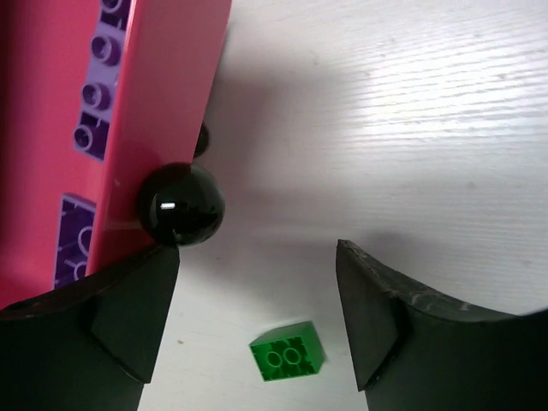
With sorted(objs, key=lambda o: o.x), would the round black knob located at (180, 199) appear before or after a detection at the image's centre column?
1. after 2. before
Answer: 2
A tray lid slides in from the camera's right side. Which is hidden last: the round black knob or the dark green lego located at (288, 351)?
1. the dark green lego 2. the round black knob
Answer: 2
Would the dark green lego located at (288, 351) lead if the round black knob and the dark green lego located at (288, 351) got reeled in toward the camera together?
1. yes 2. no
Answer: 2
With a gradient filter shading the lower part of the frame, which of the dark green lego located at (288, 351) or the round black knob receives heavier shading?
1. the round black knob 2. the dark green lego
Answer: 2
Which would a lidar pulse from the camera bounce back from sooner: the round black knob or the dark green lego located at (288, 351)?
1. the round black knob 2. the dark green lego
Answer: 1
